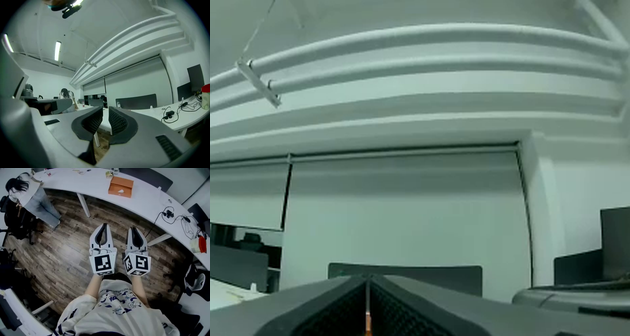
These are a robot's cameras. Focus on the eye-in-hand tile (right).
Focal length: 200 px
camera to the surface at (301, 78) distance pls
1.06 meters
Depth check: which is nearer the camera, the surface at (289, 247) or the surface at (346, 43)?
the surface at (346, 43)
Tell me how far into the scene the surface at (365, 2) sits, measured from the camera.
1.70 meters
what is distance between the surface at (214, 57) and the surface at (289, 247)
2.66 meters
I'd like the distance from the camera to the surface at (214, 57).
1.61 meters
I want to know how far the surface at (538, 145) is from the camera.
1.35 meters
How much distance separates the camera from the surface at (288, 223)?
1.32 meters
